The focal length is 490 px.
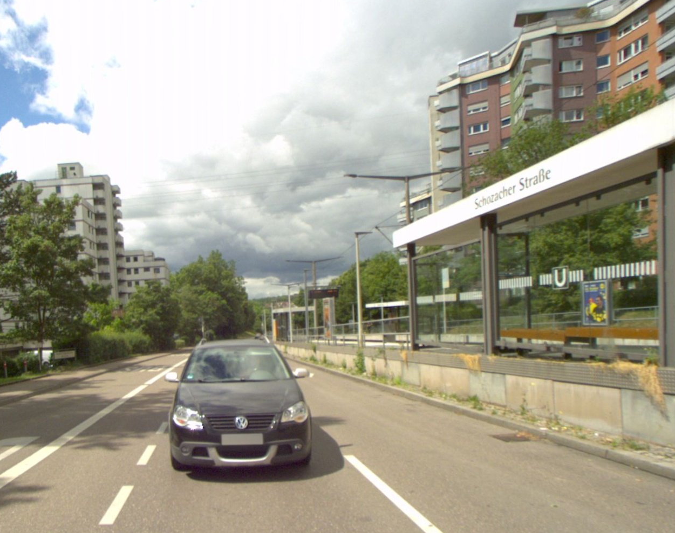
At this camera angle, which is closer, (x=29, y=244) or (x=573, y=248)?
(x=29, y=244)

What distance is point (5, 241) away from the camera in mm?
26444

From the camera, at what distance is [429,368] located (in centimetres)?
1199

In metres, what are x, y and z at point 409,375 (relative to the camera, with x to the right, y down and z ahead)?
(1.68, 2.86, 13.23)

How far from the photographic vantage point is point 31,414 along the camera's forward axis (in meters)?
9.68

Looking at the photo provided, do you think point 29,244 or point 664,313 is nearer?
point 664,313

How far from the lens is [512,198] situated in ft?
29.2

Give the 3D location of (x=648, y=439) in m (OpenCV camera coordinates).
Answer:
(3.35, 2.01, 6.36)

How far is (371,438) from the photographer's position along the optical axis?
301 inches

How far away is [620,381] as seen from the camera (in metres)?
6.83

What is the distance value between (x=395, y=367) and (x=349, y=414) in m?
4.34

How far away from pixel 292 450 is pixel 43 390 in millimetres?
12220

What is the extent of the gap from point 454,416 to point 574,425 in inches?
90.1

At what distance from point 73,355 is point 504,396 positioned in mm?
22770

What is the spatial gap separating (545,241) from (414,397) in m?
28.7

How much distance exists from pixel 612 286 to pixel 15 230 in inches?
913

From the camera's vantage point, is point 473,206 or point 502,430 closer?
point 502,430

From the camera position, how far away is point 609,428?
694 cm

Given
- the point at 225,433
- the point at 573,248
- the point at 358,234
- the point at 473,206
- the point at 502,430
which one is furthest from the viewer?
the point at 573,248

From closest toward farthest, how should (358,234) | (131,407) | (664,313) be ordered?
(664,313) → (131,407) → (358,234)

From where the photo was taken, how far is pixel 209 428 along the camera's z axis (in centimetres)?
496

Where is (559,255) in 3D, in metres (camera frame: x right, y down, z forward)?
(13.76, -0.32, 37.70)

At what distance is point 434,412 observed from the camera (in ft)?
33.8
